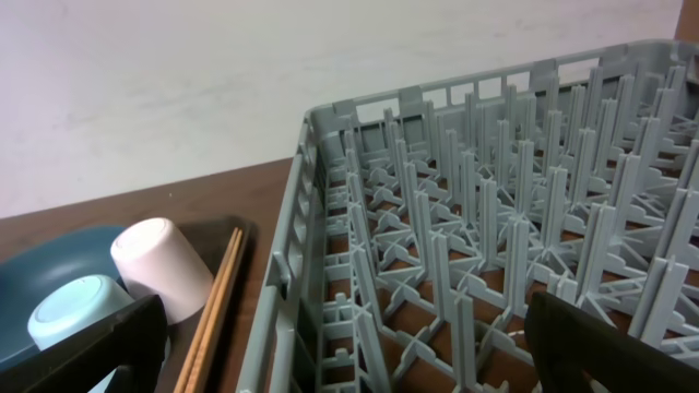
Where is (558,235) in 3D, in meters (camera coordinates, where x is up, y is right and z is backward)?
(-0.034, 0.178, -0.295)

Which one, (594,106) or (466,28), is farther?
(466,28)

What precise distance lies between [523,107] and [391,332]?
30.8cm

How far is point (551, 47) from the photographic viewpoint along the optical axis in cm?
55.2

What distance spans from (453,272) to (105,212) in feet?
1.834

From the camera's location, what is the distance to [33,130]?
1.864 ft

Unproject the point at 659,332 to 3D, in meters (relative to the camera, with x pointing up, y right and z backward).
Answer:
(-0.077, 0.175, -0.197)

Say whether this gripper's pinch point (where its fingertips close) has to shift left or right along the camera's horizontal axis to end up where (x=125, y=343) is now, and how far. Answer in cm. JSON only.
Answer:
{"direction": "left", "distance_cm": 4.7}

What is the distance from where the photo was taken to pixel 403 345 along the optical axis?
0.268 metres

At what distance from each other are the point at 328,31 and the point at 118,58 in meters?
0.315

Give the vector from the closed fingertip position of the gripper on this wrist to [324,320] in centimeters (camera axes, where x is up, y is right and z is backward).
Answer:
(-6.1, -1.6, -17.5)

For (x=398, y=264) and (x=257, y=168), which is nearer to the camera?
(x=398, y=264)

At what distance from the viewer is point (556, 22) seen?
0.534m

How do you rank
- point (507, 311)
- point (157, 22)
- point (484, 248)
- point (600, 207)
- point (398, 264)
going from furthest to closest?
point (157, 22) > point (398, 264) > point (484, 248) > point (507, 311) > point (600, 207)

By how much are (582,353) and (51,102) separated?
0.719 metres

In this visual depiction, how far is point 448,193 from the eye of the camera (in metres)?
0.415

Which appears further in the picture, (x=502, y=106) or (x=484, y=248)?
(x=502, y=106)

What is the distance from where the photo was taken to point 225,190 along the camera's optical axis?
55.0 centimetres

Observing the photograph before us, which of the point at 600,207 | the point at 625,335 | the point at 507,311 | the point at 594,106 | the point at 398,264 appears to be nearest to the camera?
the point at 625,335

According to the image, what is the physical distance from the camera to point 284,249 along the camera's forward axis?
0.825 feet

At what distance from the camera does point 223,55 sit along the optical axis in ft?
1.738

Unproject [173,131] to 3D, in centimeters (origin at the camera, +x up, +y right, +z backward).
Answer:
(10.5, -28.5, -58.1)

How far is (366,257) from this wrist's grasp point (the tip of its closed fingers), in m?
0.159

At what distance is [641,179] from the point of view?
347mm

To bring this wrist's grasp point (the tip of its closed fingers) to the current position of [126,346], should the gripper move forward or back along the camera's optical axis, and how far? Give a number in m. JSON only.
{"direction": "back", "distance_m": 0.019}

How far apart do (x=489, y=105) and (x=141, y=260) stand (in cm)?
41.3

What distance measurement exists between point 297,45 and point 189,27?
0.156 metres
